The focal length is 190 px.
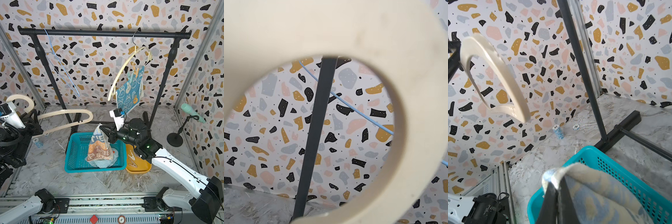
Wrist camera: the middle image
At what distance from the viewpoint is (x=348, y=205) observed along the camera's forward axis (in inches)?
2.67

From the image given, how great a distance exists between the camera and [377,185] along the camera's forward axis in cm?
6.5

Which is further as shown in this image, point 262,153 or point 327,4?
point 262,153

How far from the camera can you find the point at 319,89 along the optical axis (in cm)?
25.4

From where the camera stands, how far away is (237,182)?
65.9 centimetres

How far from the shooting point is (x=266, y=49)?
4.0 centimetres

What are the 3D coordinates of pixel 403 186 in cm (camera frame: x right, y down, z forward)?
(2.0, 2.2, 6.2)

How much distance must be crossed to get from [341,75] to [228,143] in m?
0.423

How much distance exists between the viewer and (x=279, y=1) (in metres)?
0.038

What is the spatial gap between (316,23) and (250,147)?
0.662 meters

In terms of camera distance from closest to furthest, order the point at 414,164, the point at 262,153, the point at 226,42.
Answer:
the point at 226,42 < the point at 414,164 < the point at 262,153

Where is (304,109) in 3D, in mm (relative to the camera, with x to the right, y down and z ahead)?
(-101, -4, 604)

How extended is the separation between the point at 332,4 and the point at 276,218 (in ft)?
2.376

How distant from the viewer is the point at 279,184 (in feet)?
2.244

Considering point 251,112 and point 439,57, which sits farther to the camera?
point 251,112

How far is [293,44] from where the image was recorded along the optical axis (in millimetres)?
41

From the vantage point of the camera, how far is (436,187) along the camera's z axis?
0.730 meters

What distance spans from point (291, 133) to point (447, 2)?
0.537m

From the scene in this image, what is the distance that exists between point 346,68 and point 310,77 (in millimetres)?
106

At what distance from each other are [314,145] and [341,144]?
39.1 centimetres

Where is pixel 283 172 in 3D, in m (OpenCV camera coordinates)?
(-0.192, 0.206, 0.670)

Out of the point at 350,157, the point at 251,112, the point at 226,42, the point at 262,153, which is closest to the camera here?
the point at 226,42

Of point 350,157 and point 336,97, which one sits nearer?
point 336,97
